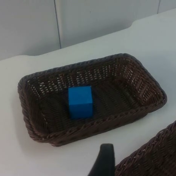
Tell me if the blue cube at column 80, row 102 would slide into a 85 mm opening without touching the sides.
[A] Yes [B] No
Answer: A
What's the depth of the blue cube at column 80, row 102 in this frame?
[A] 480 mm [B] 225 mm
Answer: A
